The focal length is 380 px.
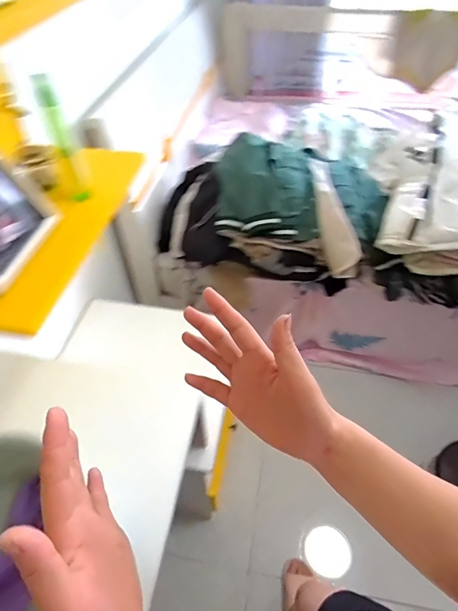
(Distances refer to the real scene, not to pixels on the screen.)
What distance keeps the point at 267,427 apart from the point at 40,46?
1.692m

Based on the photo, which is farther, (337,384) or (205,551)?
(337,384)

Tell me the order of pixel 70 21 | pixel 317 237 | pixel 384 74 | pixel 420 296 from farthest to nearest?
pixel 384 74, pixel 70 21, pixel 420 296, pixel 317 237

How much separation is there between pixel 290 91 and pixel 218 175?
3.966 ft

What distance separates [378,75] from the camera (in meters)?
1.905

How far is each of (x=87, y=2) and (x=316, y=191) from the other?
44.73 inches

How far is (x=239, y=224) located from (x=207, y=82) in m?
0.937

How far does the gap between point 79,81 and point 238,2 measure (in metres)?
0.842

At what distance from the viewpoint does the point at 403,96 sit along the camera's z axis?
77.78 inches

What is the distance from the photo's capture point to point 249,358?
32.3cm

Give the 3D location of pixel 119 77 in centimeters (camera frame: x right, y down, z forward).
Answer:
(-45.6, -94.9, 157.0)

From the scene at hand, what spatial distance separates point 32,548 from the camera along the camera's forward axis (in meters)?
0.198

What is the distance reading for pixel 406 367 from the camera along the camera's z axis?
157.0 cm

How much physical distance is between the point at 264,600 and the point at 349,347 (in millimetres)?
930

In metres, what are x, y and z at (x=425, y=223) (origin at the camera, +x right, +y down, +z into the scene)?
(0.554, -0.231, 1.067)

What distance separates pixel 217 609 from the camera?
45.13 inches

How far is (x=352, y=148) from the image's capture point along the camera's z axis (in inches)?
67.17

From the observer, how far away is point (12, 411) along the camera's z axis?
2.552 ft

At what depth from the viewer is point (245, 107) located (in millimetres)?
1770

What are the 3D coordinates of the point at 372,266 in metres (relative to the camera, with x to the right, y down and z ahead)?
(0.476, -0.131, 1.254)

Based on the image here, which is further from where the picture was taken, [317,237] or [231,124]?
[231,124]

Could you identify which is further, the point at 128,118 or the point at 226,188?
the point at 128,118

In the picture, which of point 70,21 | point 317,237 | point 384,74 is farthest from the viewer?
point 384,74
